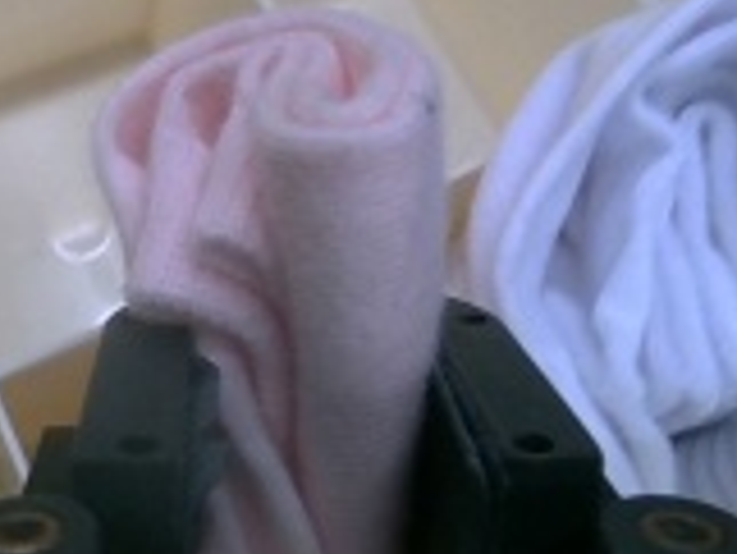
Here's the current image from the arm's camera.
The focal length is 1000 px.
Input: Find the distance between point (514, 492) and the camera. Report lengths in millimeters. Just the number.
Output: 73
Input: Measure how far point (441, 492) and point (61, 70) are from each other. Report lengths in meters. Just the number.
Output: 0.13
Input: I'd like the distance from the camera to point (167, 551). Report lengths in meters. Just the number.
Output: 0.07
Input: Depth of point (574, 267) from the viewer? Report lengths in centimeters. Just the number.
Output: 13
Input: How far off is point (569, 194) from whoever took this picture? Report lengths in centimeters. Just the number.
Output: 13
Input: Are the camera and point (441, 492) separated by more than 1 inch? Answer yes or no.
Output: yes
